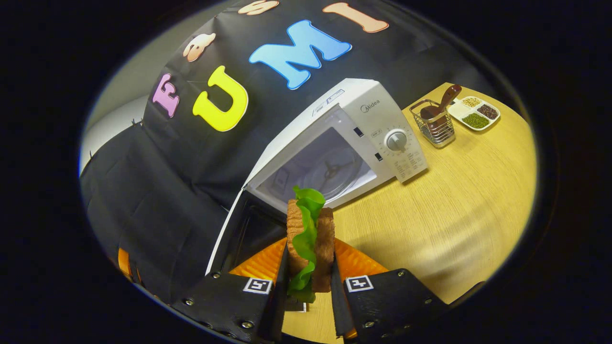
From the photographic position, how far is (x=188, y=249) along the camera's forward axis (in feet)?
2.436

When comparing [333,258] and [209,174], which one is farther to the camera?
[209,174]

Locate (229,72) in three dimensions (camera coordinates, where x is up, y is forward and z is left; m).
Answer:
(0.493, 0.451, 0.332)

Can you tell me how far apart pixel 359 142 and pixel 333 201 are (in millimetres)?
194

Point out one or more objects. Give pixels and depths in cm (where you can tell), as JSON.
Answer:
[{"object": "white microwave", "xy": [363, 123], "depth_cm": 21.5}, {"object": "wire basket", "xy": [433, 125]}, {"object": "wooden table", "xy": [459, 205]}]

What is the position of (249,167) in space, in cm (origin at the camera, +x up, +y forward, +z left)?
(4.3, 74.3, 29.5)

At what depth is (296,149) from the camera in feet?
0.942

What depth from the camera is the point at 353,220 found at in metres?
0.345

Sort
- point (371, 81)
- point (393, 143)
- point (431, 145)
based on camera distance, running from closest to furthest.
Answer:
1. point (371, 81)
2. point (393, 143)
3. point (431, 145)

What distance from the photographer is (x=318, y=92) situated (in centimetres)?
49.5

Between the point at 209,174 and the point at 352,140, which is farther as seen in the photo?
the point at 209,174

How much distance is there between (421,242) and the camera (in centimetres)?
18.9

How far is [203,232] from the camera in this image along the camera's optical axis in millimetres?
931

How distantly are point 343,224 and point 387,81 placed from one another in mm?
584

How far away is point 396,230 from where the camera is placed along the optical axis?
0.811 ft

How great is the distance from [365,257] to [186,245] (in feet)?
4.122

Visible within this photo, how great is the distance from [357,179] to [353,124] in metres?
0.169

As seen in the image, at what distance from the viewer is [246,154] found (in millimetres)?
698
